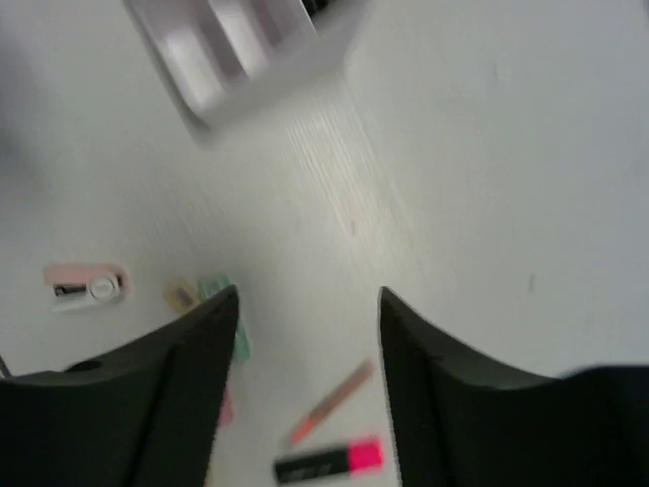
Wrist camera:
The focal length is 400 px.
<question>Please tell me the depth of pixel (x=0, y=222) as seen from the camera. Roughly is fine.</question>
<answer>14 in</answer>
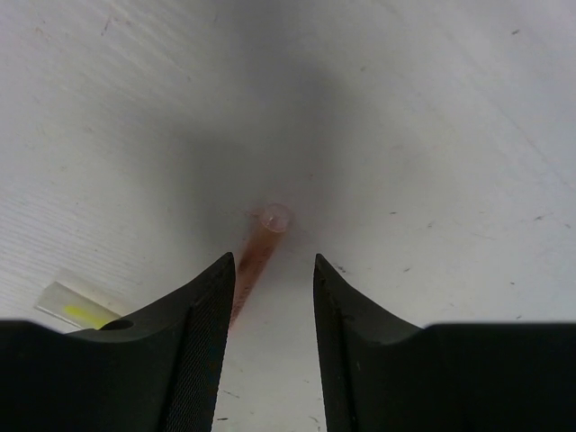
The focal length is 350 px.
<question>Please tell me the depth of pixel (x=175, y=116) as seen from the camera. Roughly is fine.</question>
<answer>4 in</answer>
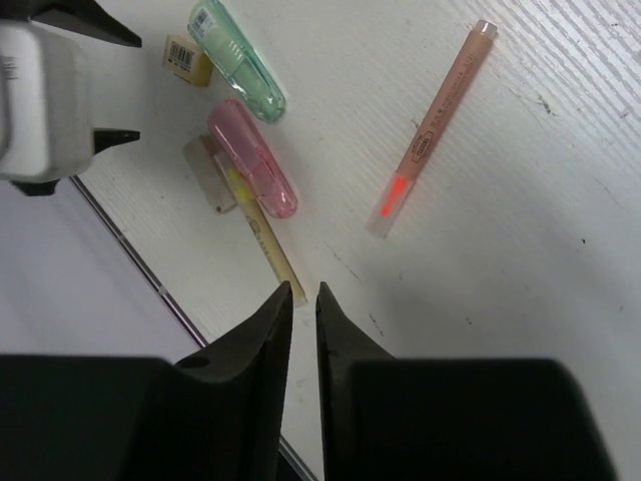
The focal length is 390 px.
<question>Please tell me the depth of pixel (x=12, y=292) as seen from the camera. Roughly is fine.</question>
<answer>19 in</answer>
